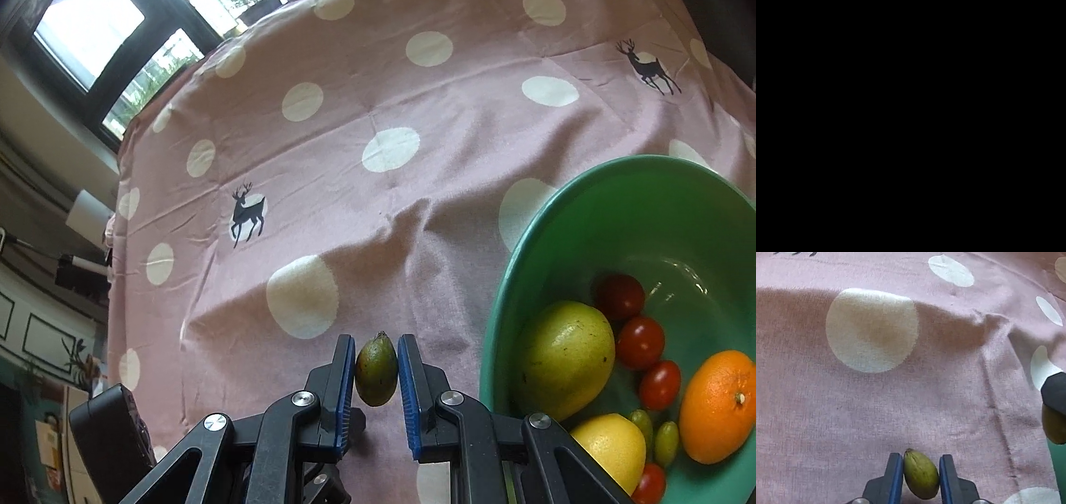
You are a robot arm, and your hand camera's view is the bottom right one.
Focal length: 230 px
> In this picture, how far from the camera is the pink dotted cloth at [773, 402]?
12.2 centimeters
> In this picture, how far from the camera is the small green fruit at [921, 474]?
10.7 centimeters
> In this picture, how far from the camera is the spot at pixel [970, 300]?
25.4 centimeters
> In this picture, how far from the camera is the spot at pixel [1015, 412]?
15.0 centimeters
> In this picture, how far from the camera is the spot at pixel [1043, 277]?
39.3 centimeters
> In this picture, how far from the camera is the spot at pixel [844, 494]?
11.3 centimeters
